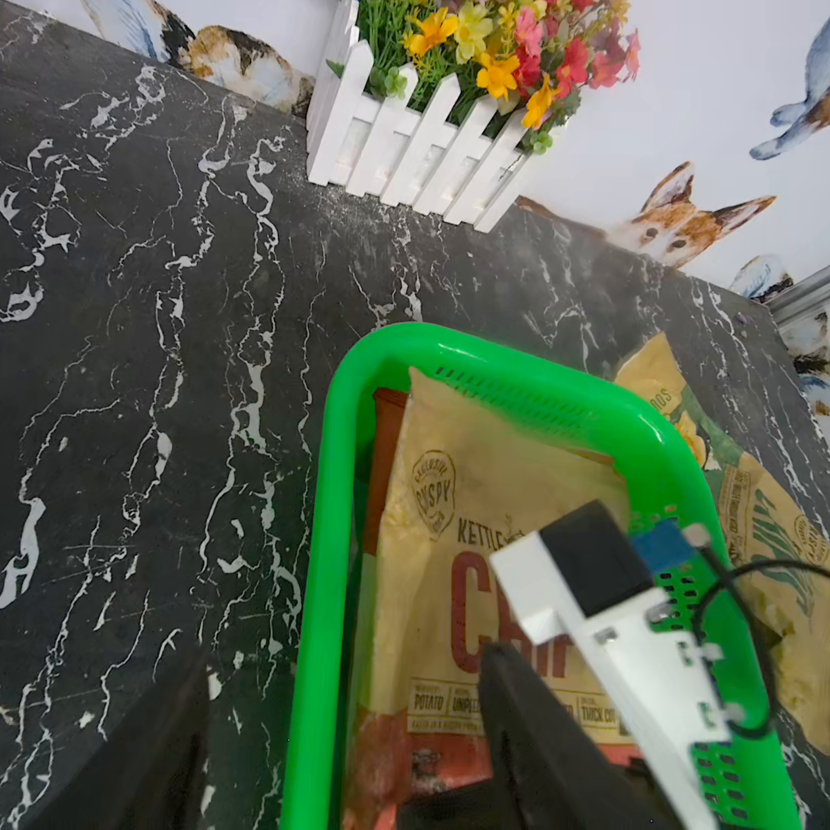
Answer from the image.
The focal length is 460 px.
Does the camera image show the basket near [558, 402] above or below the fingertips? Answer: The basket near [558, 402] appears above the fingertips in the camera image.
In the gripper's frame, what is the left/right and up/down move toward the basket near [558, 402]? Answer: Aligning the claw with the basket near [558, 402] in the end effector's frame takes 13.8 centimetres right and 5.1 centimetres down.
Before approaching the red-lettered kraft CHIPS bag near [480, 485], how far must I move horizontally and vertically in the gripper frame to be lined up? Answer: Move the gripper 7.3 centimetres right and 7.1 centimetres down.
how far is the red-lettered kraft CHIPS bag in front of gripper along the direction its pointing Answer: Estimated 15.6 centimetres.
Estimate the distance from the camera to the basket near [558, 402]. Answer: It's about 31.2 centimetres away.
